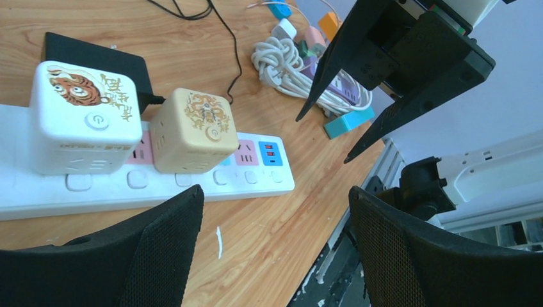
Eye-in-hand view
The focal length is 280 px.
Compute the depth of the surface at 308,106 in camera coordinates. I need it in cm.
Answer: approx. 24.6 centimeters
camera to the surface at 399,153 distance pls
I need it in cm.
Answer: approx. 77.0 centimeters
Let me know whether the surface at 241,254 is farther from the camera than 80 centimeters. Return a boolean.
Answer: false
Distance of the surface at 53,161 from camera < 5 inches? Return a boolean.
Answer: false
